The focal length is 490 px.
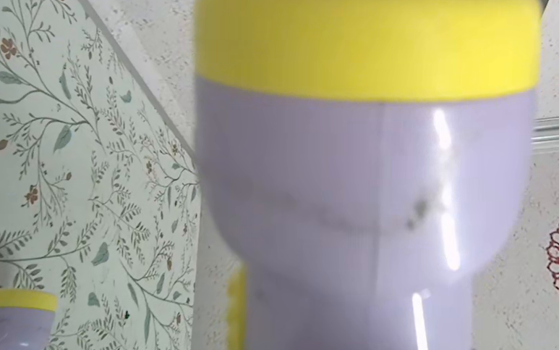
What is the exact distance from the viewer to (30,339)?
336mm

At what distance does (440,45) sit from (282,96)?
1.9 cm

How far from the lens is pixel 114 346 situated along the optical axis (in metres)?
0.52

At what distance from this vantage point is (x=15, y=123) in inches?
15.45

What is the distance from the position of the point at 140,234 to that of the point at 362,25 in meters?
0.56

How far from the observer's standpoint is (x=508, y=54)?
56 millimetres

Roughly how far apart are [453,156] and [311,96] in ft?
0.06

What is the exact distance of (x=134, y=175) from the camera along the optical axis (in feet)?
1.91

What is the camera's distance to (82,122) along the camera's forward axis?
482 millimetres

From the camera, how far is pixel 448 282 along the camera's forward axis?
0.210 ft

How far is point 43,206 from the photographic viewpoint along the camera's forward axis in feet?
1.38

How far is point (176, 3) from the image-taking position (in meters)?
0.55

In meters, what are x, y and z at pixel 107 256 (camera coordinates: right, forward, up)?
(-0.158, 0.516, -0.068)

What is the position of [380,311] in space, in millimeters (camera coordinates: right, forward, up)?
(13, 63, -16)

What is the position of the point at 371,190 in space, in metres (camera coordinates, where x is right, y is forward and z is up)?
(0.011, 0.057, -0.002)
